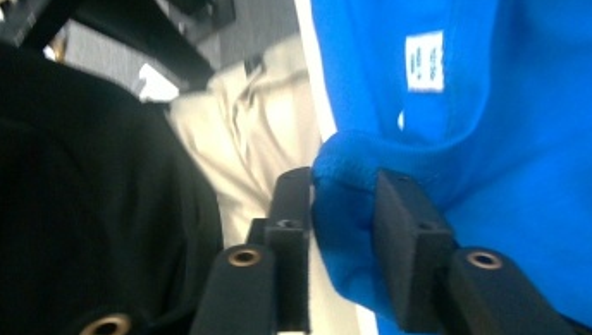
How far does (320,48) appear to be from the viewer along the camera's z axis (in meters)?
0.170

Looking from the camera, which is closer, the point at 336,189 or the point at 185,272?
the point at 336,189

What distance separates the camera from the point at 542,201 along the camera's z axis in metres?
0.115

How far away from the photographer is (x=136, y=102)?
15.64 inches

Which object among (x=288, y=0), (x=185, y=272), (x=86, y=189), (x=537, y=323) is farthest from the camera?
(x=288, y=0)

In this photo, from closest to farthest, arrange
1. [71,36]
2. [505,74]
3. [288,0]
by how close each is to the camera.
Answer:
1. [505,74]
2. [288,0]
3. [71,36]

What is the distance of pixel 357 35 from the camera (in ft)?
0.525

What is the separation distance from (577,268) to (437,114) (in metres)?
0.059

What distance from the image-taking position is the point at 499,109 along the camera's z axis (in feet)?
0.365

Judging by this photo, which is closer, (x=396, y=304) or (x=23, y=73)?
(x=396, y=304)

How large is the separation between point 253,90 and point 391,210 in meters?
0.326

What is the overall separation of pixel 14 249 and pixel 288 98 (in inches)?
9.99

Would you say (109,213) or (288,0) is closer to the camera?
(109,213)

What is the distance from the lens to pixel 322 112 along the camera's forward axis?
0.550 ft

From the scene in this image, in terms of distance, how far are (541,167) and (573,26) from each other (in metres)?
0.047

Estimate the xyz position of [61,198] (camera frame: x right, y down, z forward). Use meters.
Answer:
(-0.180, 0.024, 0.290)

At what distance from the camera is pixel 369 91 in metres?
0.150

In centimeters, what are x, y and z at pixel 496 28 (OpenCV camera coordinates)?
(6.9, -4.8, 12.7)

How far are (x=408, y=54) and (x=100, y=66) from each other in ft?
5.765

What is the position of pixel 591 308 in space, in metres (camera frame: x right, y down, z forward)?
(0.070, 0.034, 0.086)

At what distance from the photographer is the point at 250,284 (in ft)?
0.202

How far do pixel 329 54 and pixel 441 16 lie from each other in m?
0.053

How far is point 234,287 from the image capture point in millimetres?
61
